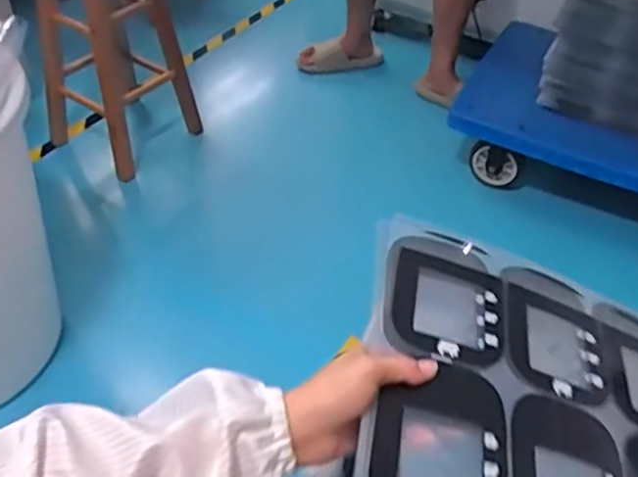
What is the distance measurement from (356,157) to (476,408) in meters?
1.540

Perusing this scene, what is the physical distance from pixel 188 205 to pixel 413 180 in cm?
61.9

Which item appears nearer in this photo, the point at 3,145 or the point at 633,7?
the point at 3,145

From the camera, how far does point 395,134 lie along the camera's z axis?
6.504 ft

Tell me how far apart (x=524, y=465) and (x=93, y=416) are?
0.288 meters

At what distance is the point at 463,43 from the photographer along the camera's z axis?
6.887 ft

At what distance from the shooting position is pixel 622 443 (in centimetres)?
50.8

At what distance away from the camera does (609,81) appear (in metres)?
1.506

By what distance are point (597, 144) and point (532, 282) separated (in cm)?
112.6

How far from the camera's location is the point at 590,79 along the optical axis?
152.8 cm

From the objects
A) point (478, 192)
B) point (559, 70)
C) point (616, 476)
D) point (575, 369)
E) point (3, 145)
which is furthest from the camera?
point (478, 192)

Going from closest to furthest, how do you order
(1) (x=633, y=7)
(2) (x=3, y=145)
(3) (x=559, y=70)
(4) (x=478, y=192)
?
(2) (x=3, y=145)
(1) (x=633, y=7)
(3) (x=559, y=70)
(4) (x=478, y=192)

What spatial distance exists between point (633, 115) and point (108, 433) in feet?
4.744

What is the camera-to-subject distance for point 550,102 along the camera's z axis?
160.1 cm

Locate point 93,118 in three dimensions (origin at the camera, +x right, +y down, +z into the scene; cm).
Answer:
(-60.9, -32.8, 186.8)

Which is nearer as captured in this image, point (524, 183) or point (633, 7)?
point (633, 7)

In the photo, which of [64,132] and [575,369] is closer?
[575,369]

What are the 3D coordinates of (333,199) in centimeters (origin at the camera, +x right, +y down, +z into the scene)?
(4.3, -11.2, 191.1)

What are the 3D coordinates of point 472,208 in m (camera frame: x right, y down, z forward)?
(0.414, -0.082, 1.776)

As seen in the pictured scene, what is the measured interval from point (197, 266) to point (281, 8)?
128.0cm

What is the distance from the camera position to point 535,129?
1618mm

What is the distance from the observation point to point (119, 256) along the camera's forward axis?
184.4cm

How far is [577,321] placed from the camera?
582mm
